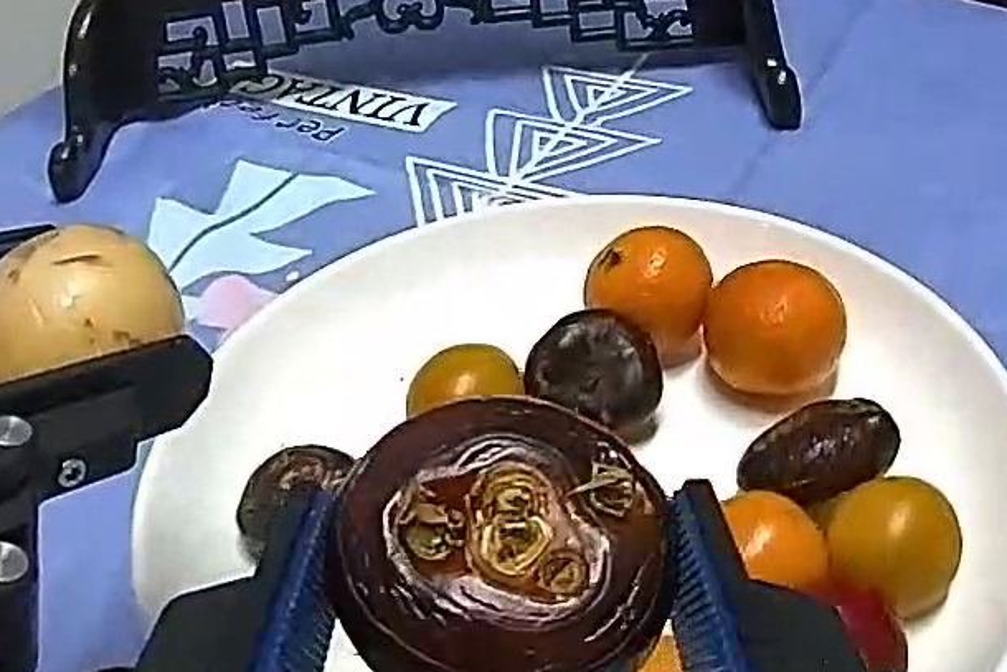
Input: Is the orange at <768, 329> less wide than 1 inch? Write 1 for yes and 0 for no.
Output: 0
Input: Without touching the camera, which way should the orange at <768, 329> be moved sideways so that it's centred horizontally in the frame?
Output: left
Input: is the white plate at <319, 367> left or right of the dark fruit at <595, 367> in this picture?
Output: left
